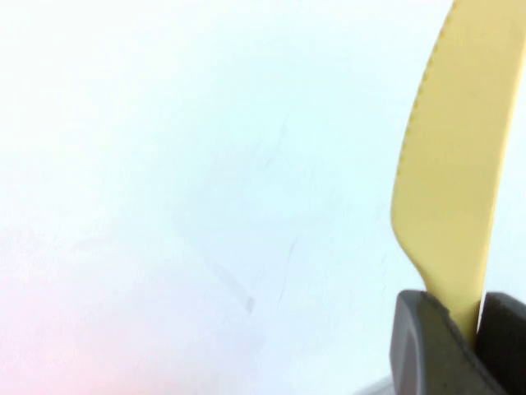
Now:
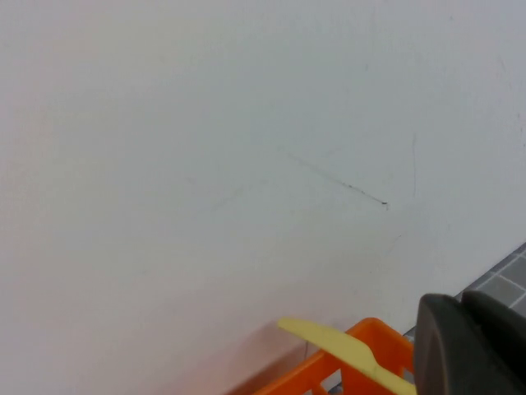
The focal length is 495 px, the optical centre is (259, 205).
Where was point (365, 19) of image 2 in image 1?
[283, 115]
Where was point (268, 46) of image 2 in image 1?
[192, 102]
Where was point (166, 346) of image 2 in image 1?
out of view
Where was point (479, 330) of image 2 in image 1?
on the gripper
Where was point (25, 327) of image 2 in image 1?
out of view
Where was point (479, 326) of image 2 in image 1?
on the gripper
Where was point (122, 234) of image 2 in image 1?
out of view
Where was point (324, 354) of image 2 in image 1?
out of view
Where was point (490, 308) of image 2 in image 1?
on the gripper
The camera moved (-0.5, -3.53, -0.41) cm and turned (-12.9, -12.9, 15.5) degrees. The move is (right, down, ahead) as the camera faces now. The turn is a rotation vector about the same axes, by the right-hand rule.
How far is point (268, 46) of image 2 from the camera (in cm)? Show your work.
Same point in image 1: (192, 102)
Lens distortion: small
Corrected for the turn = (192, 102) rotated by (12.9, 12.9, -15.5) degrees = (260, -11)
Disparity in y = -11 - 46 = -57 px
Pixels from centre = -11 - 205 = -216 px
Depth = (focal length × move down - pixels from centre × move ahead) / disparity = (495 × (-3.53) - (-216) × (-0.41)) / (-57) = (-1747.35 - 88.56) / (-57) = -1835.91 / (-57) = 32.2 cm
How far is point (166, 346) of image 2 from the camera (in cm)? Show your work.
Same point in image 1: out of view, so can't triangulate
Estimated depth ≈ 36.5 cm
